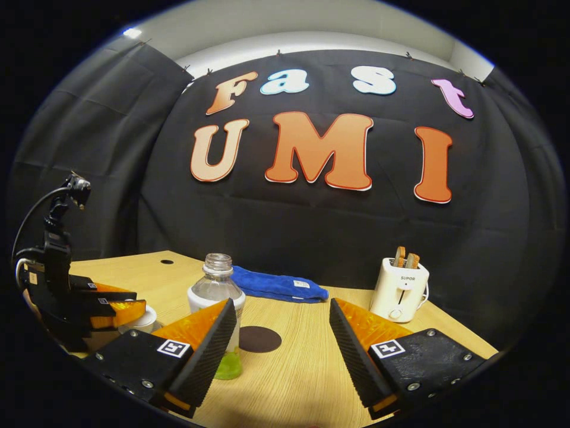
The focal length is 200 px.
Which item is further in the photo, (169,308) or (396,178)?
(396,178)

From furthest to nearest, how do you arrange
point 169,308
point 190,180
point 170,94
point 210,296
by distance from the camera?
point 170,94
point 190,180
point 169,308
point 210,296

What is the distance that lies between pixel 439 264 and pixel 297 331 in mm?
495

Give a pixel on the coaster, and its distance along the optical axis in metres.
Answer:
[259,339], 0.290 metres

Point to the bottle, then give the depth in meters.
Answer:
(215, 284), 0.166 meters

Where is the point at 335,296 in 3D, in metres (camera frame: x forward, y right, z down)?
(0.522, 0.155, 0.287)

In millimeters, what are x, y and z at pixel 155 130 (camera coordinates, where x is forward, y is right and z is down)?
(923, -845, -630)

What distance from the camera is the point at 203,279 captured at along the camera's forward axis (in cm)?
17.2

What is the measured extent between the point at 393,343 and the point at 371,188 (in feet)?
1.801

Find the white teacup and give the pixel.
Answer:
(143, 321)

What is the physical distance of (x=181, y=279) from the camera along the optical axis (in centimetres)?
51.8

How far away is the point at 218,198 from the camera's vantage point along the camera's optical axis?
0.721 m

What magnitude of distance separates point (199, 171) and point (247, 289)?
1.964ft

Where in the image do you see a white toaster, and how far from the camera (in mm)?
(399, 288), 328 mm

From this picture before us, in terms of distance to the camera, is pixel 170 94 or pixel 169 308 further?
pixel 170 94

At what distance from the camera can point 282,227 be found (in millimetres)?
634

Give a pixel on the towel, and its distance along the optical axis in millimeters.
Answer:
(278, 286), 524 millimeters

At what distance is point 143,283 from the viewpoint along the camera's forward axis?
410 millimetres

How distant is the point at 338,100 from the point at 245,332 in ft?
2.876

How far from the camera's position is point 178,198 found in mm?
799

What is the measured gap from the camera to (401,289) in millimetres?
324

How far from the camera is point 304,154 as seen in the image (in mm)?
620
